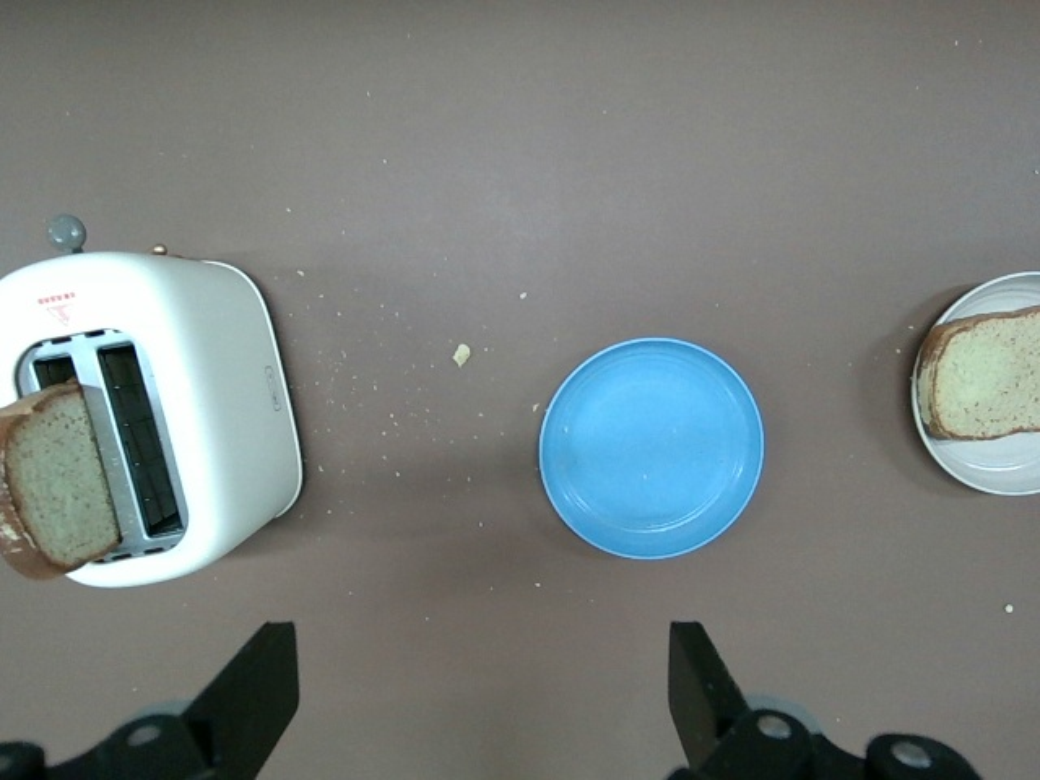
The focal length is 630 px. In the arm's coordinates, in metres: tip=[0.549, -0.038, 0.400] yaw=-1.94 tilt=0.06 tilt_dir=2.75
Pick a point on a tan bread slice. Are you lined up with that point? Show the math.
Tan bread slice: pixel (59, 524)
Going straight down, the gripper lands at: (514, 397)
Error right in the picture: about -0.263 m
Error up in the picture: about -0.038 m
Picture right, in the arm's axes = (cos(yaw), sin(yaw)) = (cos(-1.94), sin(-1.94)) = (-0.361, -0.933)
Picture up, in the arm's axes = (-sin(yaw), cos(yaw)) = (0.933, -0.361)
Move = error right * picture right + error up * picture up = -0.263 * (-0.361, -0.933) + (-0.038) * (0.933, -0.361) = (0.059, 0.259) m
Target = tip + move = (0.549, -0.038) + (0.059, 0.259) = (0.608, 0.221) m
Distance to move = sqrt(0.059^2 + 0.259^2) = 0.266 m
Lined up (within 0.02 m)? 0.266 >= 0.02, so no
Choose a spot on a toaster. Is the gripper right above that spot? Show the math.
Toaster: pixel (168, 345)
Going straight down, the gripper lands at: (514, 397)
Error right in the picture: about -0.217 m
Error up in the picture: about 0.062 m
Picture right, in the arm's axes = (cos(yaw), sin(yaw)) = (cos(-1.94), sin(-1.94)) = (-0.361, -0.933)
Picture up, in the arm's axes = (-sin(yaw), cos(yaw)) = (0.933, -0.361)
Move = error right * picture right + error up * picture up = -0.217 * (-0.361, -0.933) + 0.062 * (0.933, -0.361) = (0.136, 0.180) m
Target = tip + move = (0.549, -0.038) + (0.136, 0.180) = (0.685, 0.142) m
Distance to move = sqrt(0.136^2 + 0.180^2) = 0.226 m
Lined up (within 0.02 m)? 0.226 >= 0.02, so no
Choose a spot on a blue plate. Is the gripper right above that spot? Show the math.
Blue plate: pixel (652, 450)
Going straight down, the gripper lands at: (514, 397)
Error right in the picture: about 0.123 m
Error up in the picture: about -0.050 m
Picture right, in the arm's axes = (cos(yaw), sin(yaw)) = (cos(-1.94), sin(-1.94)) = (-0.361, -0.933)
Picture up, in the arm's axes = (-sin(yaw), cos(yaw)) = (0.933, -0.361)
Move = error right * picture right + error up * picture up = 0.123 * (-0.361, -0.933) + (-0.050) * (0.933, -0.361) = (-0.091, -0.097) m
Target = tip + move = (0.549, -0.038) + (-0.091, -0.097) = (0.458, -0.135) m
Distance to move = sqrt((-0.091)^2 + (-0.097)^2) = 0.133 m
Lined up (within 0.02 m)? 0.133 >= 0.02, so no
